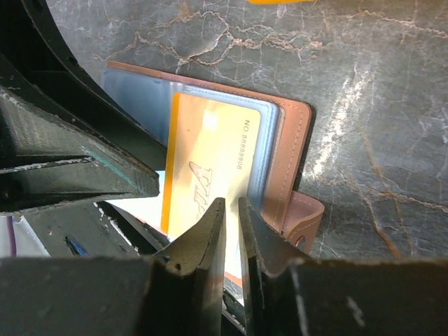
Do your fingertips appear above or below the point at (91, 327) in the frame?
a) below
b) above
b
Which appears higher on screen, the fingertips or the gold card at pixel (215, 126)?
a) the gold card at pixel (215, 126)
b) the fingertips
a
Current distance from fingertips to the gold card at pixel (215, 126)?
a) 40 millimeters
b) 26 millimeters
a
